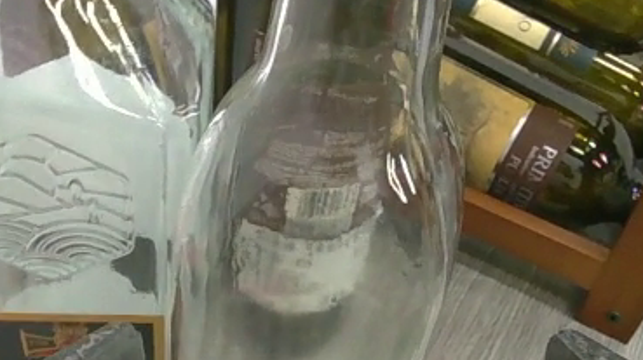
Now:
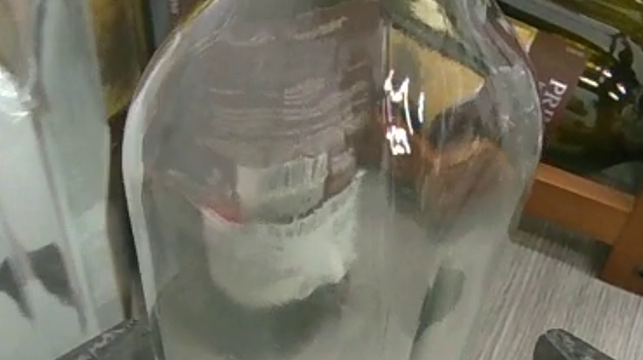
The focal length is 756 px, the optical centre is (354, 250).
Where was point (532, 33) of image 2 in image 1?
[530, 105]
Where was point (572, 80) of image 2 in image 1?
[562, 147]
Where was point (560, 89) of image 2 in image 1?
[551, 154]
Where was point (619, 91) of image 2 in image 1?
[601, 160]
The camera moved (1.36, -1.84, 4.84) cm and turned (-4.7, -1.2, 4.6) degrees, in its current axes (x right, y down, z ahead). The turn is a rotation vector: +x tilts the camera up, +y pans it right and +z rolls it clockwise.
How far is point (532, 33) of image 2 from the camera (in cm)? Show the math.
Match in image 1: (530, 105)
Lens distortion: small
With the camera's turn undone = (530, 105) rotated by (4.7, 1.2, -4.6) degrees = (535, 24)
Shift in y = 24 - 33 = -9 px, too small to triangulate
Depth by eye ≈ 33.9 cm
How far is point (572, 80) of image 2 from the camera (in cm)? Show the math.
Match in image 1: (562, 147)
Lens distortion: small
With the camera's turn undone = (562, 147) rotated by (4.7, 1.2, -4.6) degrees = (571, 65)
Shift in y = 65 - 80 = -15 px
Pixels from centre = 65 - 250 = -185 px
Depth = (focal length · move down - pixels from centre · move ahead) / shift = (756 · (-1.84) - (-185) · 4.84) / (-15) = (-1391.04 - (-895.4)) / (-15) = -495.64 / (-15) = 33.0 cm
